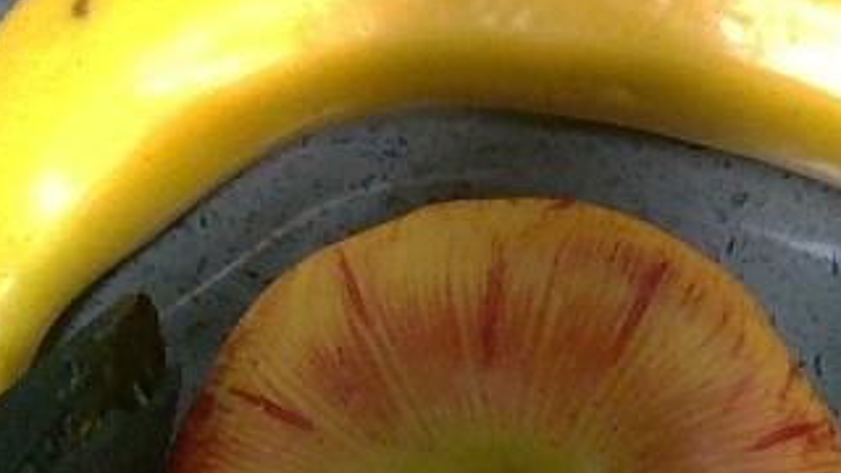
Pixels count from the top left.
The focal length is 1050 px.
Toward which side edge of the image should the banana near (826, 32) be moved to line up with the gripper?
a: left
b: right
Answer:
a
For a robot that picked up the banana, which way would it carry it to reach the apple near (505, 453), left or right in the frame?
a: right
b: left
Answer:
b
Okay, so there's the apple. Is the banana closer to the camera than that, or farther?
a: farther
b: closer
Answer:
a
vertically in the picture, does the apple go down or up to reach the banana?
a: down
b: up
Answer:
b
